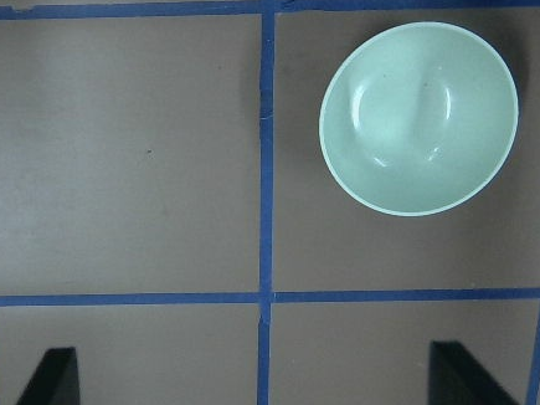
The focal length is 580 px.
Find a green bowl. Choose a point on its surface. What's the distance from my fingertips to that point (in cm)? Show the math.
Where the fingertips would meet: pixel (249, 357), depth ≈ 16.0 cm
Green bowl: pixel (421, 112), depth ≈ 44.4 cm
Ahead = object depth − fingertip depth = 44.4 − 16.0 = 28.4 cm
Right of the fingertips ≈ 15.3 cm
Down from the fingertips ≈ -8.6 cm
Total distance = √(ahead² + right² + down²) = √(28.4² + 15.3² + (-8.6)²) = 33.4 cm
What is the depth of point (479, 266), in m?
0.480
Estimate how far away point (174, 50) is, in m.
0.438
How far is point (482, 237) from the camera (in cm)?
47.3
